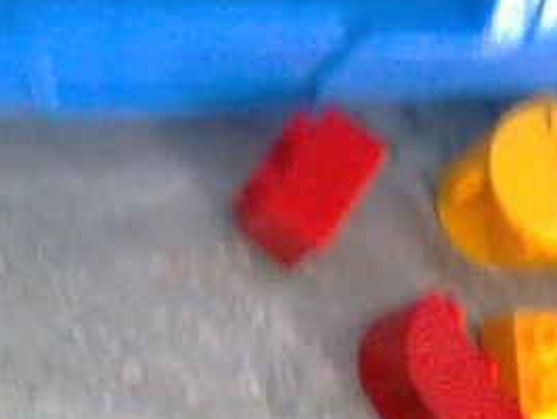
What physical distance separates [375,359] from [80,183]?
0.092m

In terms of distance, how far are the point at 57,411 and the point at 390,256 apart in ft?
0.338

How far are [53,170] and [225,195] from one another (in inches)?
1.86

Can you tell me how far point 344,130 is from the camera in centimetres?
21.2

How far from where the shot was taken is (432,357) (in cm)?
20.0

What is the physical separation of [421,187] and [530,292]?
45 millimetres

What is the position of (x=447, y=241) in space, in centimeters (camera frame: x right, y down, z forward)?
(4.9, 1.0, 24.7)

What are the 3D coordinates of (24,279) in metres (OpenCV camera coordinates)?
(-0.066, 0.018, 0.209)

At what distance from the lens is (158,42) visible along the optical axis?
180 mm

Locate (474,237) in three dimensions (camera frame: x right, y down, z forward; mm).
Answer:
(57, 9, 246)

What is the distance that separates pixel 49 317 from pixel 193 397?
0.141ft

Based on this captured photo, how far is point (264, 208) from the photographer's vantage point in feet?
0.670

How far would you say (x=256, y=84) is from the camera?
206 millimetres

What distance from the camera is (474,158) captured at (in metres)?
0.232

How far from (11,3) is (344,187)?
0.290 ft

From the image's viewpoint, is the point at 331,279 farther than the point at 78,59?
Yes

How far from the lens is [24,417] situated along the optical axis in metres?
0.199

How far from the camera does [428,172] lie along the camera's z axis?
0.825 feet

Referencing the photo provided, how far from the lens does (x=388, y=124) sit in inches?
9.95
